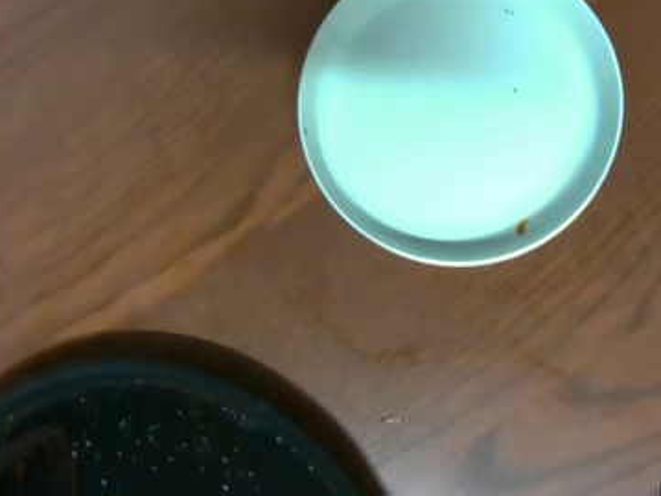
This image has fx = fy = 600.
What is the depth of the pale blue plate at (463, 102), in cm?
35.4
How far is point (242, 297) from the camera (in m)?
0.383
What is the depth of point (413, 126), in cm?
37.1
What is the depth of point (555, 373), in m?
0.357
